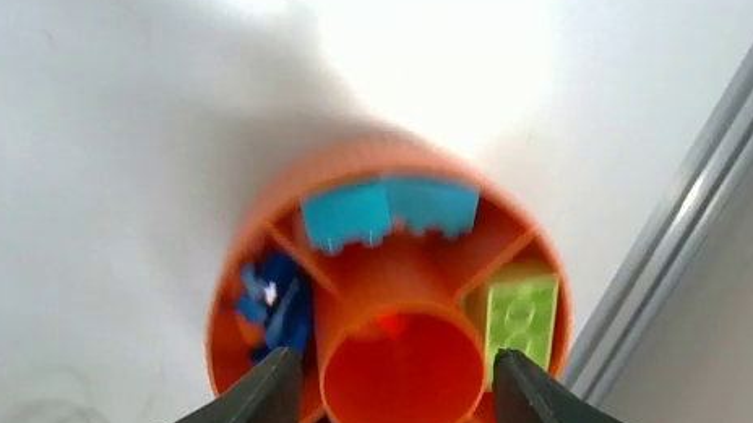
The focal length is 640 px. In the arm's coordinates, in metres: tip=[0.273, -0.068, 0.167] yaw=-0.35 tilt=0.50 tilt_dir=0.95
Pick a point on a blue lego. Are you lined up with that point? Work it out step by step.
Blue lego: pixel (275, 302)
Where the gripper would land: (359, 233)
Gap right in the picture ~ -0.036 m
Gap up in the picture ~ -0.049 m
Picture right, in the arm's axes = (cos(yaw), sin(yaw)) = (cos(-0.35), sin(-0.35)) = (0.939, -0.343)
Picture up, in the arm's axes = (-sin(yaw), cos(yaw)) = (0.343, 0.939)
Move = gap right * picture right + gap up * picture up = -0.036 * (0.939, -0.343) + (-0.049) * (0.343, 0.939) = (-0.051, -0.034) m
Target = tip + move = (0.273, -0.068) + (-0.051, -0.034) = (0.222, -0.102) m
Length of the move = sqrt((-0.051)**2 + (-0.034)**2) = 0.061 m
Lined up (within 0.02 m)? 0.061 >= 0.02, so no
